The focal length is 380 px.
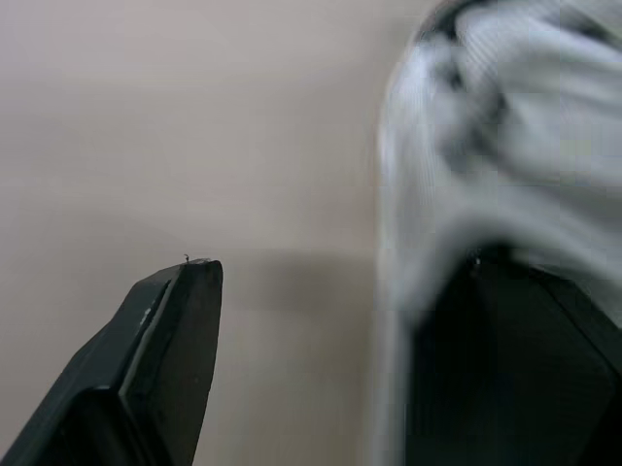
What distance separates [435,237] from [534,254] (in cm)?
2.1

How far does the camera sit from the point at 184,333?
7.0cm

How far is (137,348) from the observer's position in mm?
61

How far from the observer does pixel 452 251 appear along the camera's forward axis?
0.271 feet

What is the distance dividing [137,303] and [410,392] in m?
0.062

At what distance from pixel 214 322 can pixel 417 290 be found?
0.165ft

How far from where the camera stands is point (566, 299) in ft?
0.218

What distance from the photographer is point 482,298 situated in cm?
7.4

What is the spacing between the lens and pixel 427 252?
0.296 feet

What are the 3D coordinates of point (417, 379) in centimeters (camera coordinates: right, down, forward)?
(2.4, 3.3, 8.6)

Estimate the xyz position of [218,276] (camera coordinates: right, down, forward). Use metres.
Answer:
(-0.023, 0.011, 0.095)

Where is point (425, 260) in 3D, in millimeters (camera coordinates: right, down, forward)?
(27, 7, 91)

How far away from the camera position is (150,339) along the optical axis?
62mm

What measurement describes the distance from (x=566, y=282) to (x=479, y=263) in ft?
0.050

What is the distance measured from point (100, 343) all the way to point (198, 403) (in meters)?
0.029

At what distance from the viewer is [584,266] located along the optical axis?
72mm

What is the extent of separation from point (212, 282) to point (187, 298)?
20 millimetres

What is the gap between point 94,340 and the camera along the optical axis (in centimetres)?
6.3
